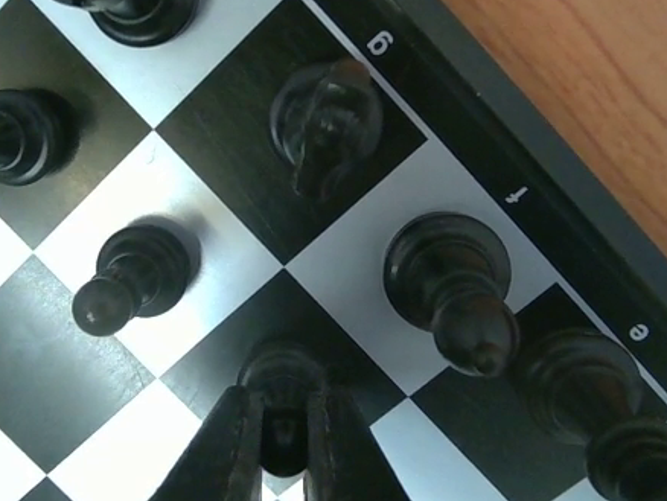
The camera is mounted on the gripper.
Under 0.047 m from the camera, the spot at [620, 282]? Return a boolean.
False
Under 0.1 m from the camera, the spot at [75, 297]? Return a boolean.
True
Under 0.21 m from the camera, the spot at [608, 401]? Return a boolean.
True
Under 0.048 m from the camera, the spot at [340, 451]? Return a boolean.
False
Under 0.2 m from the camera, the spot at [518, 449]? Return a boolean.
True
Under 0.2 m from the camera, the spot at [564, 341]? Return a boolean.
True
